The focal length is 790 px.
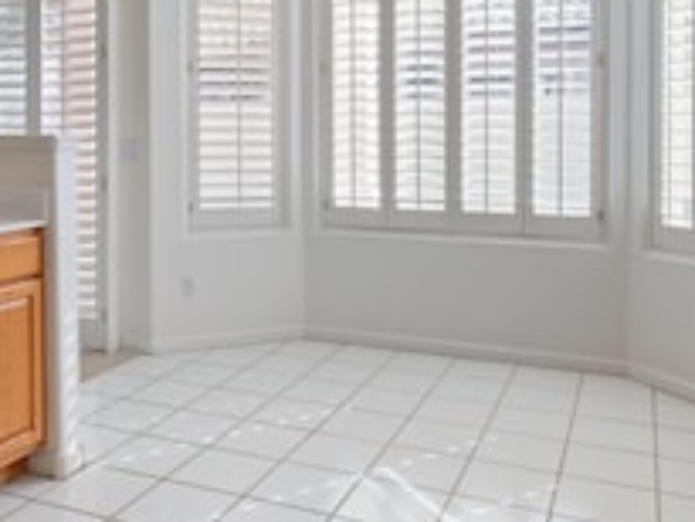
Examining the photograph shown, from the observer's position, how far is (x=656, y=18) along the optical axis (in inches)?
138

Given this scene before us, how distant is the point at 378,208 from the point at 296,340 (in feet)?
2.81

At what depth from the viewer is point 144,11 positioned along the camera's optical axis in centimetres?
389

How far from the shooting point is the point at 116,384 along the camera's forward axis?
3.70 metres

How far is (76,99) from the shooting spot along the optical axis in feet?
13.2

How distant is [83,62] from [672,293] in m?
3.07

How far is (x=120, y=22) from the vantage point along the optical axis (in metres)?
3.95

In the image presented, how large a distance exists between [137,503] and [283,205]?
2035 millimetres

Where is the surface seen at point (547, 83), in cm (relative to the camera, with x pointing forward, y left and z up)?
(381, -94, 89)

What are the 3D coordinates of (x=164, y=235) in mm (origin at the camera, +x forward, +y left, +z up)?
(4122, 983, 166)

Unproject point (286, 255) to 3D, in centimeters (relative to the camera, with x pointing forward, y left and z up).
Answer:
(437, 36, 7)

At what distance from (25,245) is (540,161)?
245 cm

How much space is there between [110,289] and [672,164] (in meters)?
2.81

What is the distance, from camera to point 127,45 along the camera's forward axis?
3972mm

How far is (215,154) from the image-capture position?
415 centimetres

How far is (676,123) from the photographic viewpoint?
11.5ft

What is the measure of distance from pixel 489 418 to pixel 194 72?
7.24 ft

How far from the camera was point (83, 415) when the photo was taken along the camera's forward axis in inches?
131
